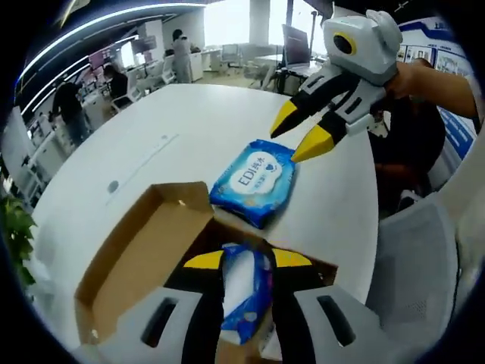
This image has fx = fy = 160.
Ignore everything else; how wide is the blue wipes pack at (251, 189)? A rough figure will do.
Looks like 11cm.
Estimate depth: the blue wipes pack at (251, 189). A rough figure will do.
About 26cm.
